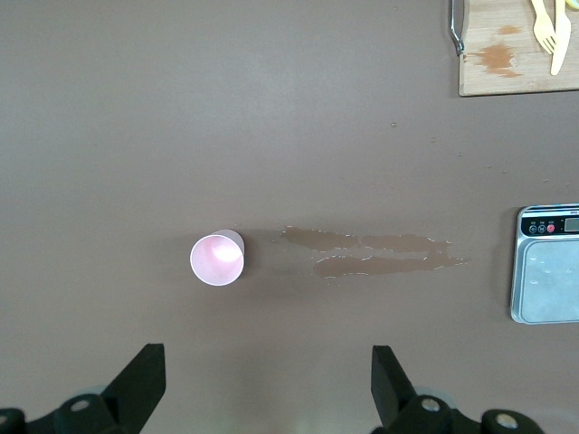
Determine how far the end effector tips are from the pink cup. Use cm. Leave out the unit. 42.2
